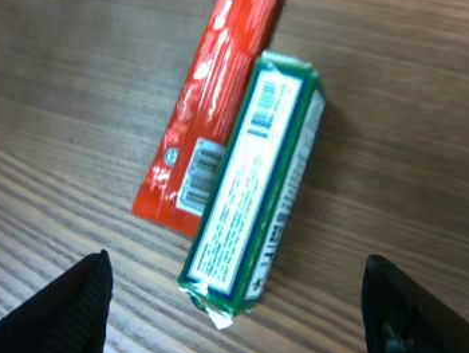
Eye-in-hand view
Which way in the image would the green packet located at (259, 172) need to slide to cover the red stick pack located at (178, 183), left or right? Left.
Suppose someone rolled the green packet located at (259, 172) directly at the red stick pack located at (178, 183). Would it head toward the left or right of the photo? Left.
